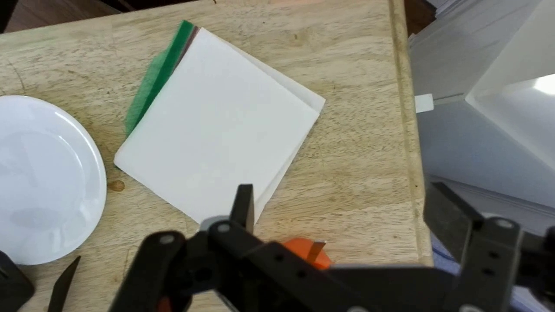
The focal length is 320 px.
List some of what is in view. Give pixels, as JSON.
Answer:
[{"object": "orange cup", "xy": [298, 247]}]

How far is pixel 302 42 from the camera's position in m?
0.319

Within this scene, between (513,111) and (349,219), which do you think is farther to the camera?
(513,111)

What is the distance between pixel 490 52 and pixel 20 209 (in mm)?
578

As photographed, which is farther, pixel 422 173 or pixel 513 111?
pixel 513 111

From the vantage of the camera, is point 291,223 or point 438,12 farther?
point 438,12

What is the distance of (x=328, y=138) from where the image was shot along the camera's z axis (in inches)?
12.81

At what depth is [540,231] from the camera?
0.556 metres

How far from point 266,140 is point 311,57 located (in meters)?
0.095

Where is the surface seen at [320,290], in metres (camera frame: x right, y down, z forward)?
(0.010, 0.032, 0.076)

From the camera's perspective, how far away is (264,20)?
317 millimetres

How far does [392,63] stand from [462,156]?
38.2cm

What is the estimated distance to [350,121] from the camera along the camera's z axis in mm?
324

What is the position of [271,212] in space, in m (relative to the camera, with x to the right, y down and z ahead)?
(-0.008, 0.057, 0.332)

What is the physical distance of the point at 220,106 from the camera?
1.047ft

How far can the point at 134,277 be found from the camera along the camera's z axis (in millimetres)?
90

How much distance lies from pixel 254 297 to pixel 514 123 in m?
0.410

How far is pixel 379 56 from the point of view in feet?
1.042
